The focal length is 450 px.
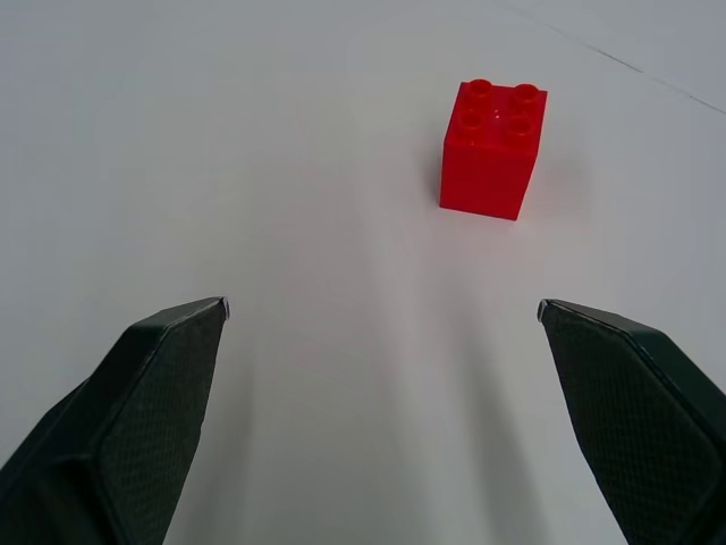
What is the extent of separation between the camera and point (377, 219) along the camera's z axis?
0.601 ft

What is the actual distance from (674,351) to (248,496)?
0.10m

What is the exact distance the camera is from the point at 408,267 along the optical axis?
0.17 meters

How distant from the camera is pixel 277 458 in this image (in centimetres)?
13.0

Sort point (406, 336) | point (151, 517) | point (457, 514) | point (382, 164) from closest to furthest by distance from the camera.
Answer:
point (151, 517), point (457, 514), point (406, 336), point (382, 164)

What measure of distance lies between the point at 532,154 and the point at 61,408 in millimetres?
140

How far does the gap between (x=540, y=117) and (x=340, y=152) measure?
0.09 metres

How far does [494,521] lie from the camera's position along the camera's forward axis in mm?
122

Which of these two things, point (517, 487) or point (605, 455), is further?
point (517, 487)

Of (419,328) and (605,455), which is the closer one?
(605,455)

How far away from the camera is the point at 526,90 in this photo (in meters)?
0.15

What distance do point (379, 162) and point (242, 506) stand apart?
143 mm

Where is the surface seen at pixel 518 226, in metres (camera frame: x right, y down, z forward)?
(0.063, -0.018, 0.175)

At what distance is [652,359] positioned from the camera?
0.07m

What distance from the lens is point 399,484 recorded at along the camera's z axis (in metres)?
0.13

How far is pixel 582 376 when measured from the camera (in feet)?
0.27

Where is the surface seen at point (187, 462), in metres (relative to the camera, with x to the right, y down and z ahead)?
(-0.029, 0.033, 0.077)

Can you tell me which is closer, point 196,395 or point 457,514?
point 196,395

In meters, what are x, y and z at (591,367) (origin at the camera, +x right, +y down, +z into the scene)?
(0.042, 0.017, 0.080)

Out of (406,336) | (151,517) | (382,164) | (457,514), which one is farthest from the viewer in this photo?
(382,164)

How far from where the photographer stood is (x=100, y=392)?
0.06 meters
